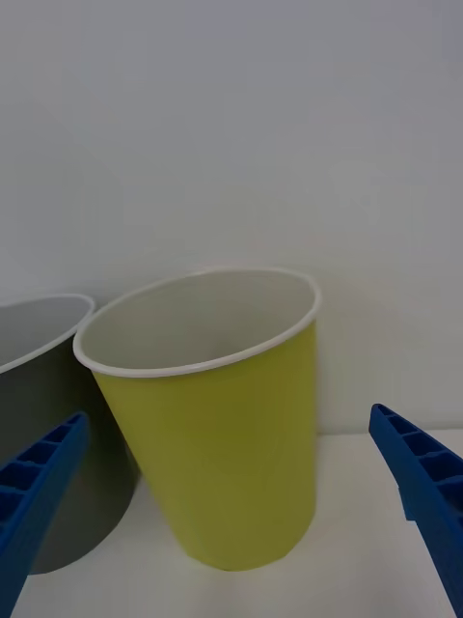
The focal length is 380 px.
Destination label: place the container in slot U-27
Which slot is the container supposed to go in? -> U-27
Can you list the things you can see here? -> Two cups or bins, blue gripper fingers, white surface, pale wall
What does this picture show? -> A yellow-green container and a dark gray one stand on a white surface against a pale wall, with blue gripper fingers at the sides.
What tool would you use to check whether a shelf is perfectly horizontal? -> A spirit level
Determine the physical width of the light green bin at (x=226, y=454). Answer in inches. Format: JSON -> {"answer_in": 6}
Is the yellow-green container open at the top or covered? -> It is open at the top, with no lid.
